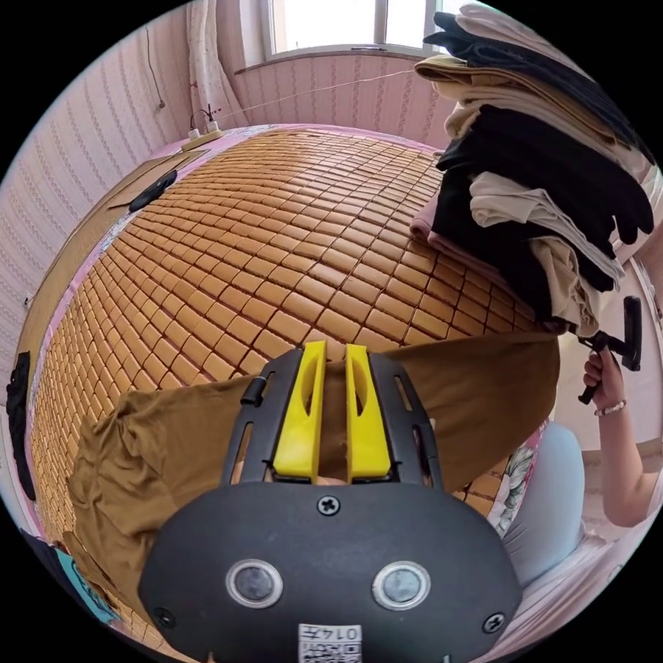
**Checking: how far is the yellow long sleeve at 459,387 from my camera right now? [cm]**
About 17.1 cm.

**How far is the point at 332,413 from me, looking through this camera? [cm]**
About 16.2 cm.

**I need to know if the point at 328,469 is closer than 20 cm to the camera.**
Yes.

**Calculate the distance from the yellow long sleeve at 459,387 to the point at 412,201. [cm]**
About 30.0 cm.

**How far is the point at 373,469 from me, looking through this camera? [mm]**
About 58 mm.

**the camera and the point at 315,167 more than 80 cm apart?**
No.

